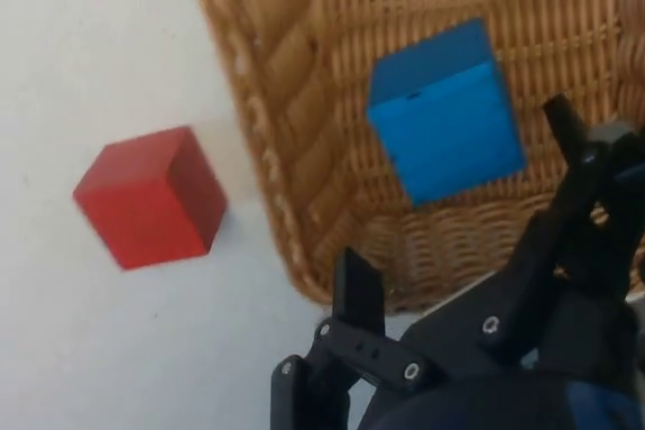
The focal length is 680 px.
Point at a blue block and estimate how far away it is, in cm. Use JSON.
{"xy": [448, 111], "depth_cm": 26.3}
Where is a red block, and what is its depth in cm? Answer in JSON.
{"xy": [150, 199], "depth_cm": 31.9}
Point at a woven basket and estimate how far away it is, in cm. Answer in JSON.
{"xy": [280, 180], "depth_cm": 29.6}
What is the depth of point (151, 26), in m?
0.318
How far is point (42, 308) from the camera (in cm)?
44.0
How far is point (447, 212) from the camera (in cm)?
35.4
